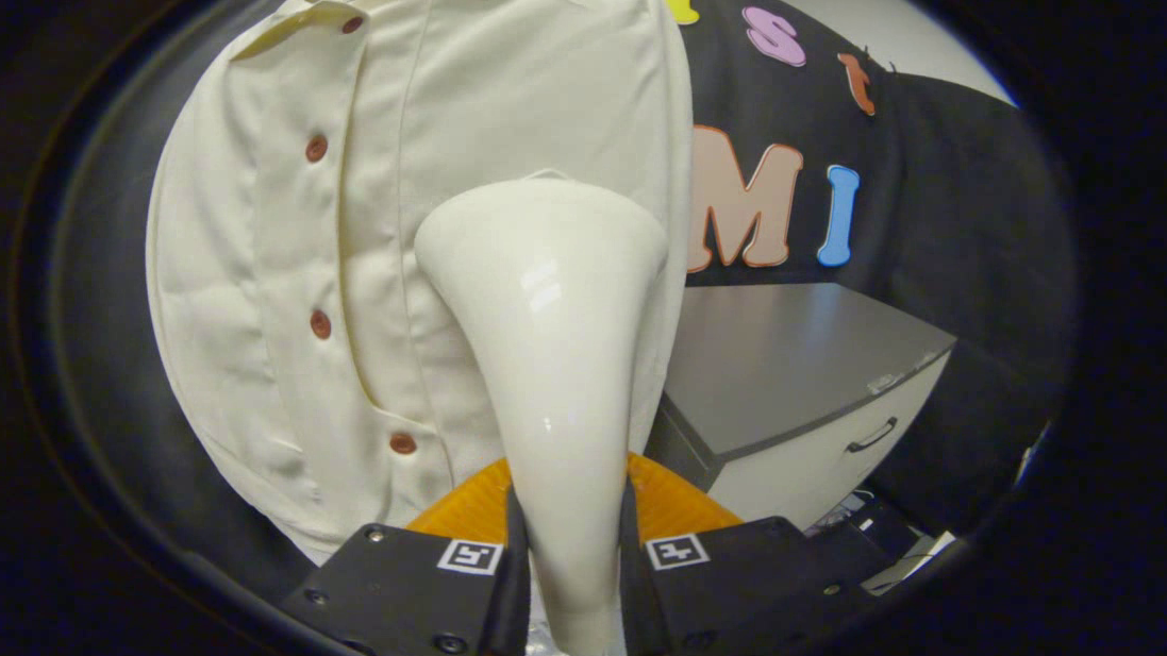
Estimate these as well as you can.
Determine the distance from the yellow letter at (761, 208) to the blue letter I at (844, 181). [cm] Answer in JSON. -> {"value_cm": 33.2}
